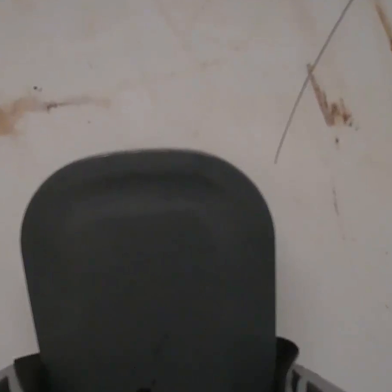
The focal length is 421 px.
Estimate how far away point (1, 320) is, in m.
0.126
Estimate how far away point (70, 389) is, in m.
0.106
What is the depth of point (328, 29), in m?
0.098
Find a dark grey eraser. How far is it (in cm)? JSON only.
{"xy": [149, 308], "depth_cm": 9.4}
